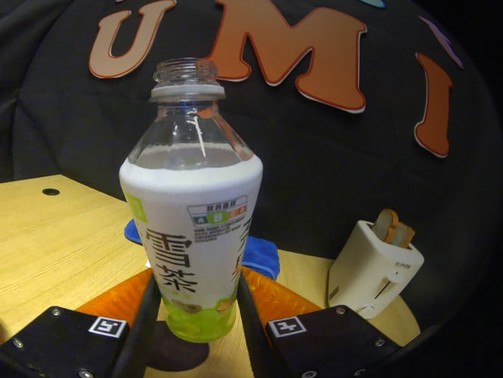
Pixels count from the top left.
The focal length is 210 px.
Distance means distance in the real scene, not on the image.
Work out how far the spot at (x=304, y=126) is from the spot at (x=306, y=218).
Approx. 211 millimetres.
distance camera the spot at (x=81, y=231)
Approx. 285 millimetres.
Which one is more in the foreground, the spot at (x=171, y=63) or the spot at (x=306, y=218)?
The spot at (x=171, y=63).
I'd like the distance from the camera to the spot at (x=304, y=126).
Approx. 377 millimetres.
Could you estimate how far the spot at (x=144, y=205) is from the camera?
Approx. 62 millimetres.
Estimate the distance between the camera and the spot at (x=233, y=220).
Approx. 73 millimetres.
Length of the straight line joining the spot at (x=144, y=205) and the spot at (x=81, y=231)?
Approx. 361 millimetres.
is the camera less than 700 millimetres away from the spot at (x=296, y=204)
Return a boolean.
True
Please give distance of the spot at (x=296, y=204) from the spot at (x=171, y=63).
Approx. 397 millimetres.
